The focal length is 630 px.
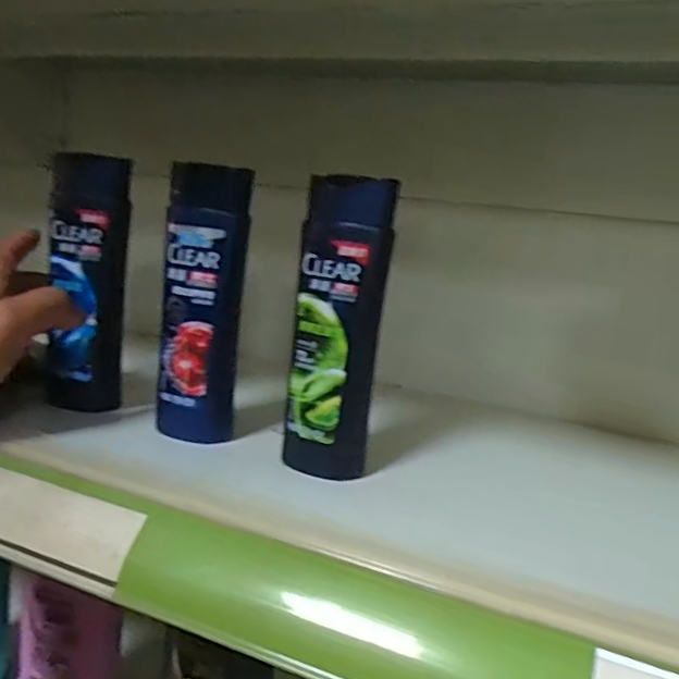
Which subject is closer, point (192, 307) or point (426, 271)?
point (192, 307)

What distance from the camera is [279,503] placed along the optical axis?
0.36 m

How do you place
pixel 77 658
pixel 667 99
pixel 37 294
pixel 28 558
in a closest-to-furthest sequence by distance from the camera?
pixel 28 558, pixel 37 294, pixel 77 658, pixel 667 99

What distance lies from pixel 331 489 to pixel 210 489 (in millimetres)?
73

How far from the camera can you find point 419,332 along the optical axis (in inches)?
23.88

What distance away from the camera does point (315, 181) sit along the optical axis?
37.1 centimetres

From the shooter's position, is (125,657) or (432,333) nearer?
(125,657)

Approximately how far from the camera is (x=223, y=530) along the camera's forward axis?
327mm

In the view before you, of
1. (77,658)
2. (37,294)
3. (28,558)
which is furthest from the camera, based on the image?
(77,658)

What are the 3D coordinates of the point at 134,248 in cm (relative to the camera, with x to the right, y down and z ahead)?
(-14.5, -6.4, 44.9)

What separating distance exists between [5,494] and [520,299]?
1.515 ft

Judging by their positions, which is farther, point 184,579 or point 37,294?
point 37,294

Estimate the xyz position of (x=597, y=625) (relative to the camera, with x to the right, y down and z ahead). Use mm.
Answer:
(125, 138, 307)

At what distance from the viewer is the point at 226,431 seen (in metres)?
0.41

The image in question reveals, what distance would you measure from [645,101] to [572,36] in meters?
0.09

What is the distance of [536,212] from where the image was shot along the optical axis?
62.1 centimetres

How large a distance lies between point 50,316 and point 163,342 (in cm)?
6.7

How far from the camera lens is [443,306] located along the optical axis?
0.61m

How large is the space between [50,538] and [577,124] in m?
0.55

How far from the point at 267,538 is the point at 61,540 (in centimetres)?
10.2

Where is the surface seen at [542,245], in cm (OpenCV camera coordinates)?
(19.7, -9.1, 61.5)

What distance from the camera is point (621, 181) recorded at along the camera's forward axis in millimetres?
589

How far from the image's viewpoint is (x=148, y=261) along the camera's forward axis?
0.47 meters
